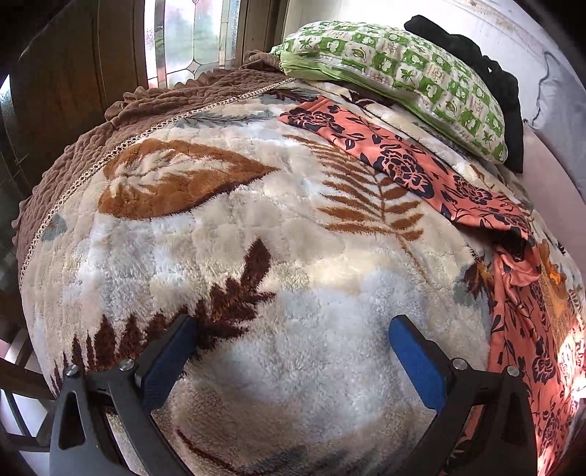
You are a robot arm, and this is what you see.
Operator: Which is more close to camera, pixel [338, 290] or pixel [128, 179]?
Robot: pixel [338, 290]
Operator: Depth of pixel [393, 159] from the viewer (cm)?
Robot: around 21.0 cm
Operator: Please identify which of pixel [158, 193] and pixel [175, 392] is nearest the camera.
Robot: pixel [175, 392]
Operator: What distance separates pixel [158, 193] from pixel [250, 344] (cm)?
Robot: around 12.6 cm
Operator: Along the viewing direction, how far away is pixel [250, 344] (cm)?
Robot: around 10.3 cm
